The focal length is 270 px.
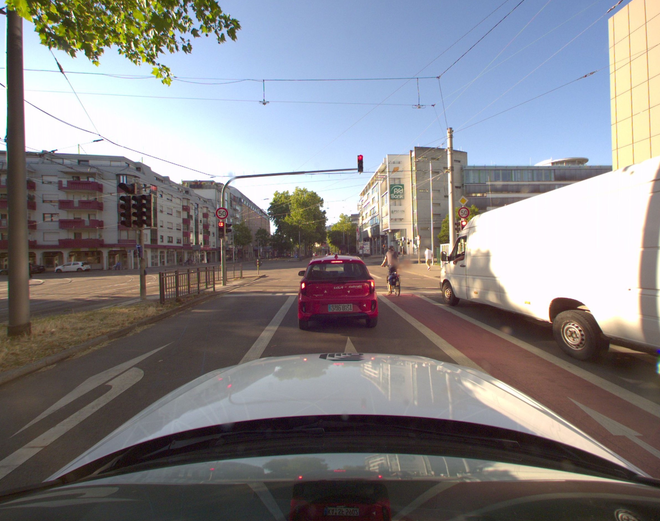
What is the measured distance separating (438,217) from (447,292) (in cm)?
5891

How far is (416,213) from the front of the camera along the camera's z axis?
60789mm

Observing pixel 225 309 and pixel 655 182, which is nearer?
pixel 655 182

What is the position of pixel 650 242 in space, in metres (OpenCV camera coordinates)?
(3.53, -0.20, 2.85)

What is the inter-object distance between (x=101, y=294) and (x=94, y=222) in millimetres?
37256

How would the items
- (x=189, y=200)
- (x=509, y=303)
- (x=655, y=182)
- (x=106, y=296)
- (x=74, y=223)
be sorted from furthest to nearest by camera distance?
1. (x=189, y=200)
2. (x=74, y=223)
3. (x=106, y=296)
4. (x=509, y=303)
5. (x=655, y=182)

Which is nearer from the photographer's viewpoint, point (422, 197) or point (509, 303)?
point (509, 303)

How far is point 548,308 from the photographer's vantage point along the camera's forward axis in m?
4.31

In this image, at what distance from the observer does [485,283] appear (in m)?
5.94

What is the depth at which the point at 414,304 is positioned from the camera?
25.7 feet

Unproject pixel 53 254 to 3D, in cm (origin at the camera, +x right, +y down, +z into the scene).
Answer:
(-4892, -110, 4959)

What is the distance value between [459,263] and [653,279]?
4273 mm

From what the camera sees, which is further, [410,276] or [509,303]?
[410,276]

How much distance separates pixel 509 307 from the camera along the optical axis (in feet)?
17.1

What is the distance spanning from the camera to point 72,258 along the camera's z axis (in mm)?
44614

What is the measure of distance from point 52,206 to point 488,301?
186 ft

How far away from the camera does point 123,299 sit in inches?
428

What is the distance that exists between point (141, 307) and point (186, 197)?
59369 millimetres

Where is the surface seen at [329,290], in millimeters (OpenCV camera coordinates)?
(3, 561, 5238)

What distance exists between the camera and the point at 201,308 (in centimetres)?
784

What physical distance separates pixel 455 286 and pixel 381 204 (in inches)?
2753

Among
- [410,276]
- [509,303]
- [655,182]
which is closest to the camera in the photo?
[655,182]

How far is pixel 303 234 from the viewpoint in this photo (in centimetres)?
6298
